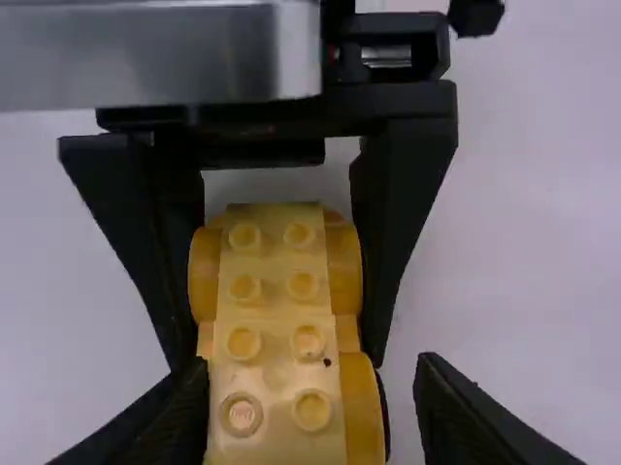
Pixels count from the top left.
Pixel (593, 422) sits 5.1in from the camera.
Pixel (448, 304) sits 6.0in from the camera.
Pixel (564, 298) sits 6.0in from the camera.
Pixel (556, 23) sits 10.2in from the camera.
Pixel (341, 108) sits 3.8in from the camera.
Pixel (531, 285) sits 6.2in from the camera.
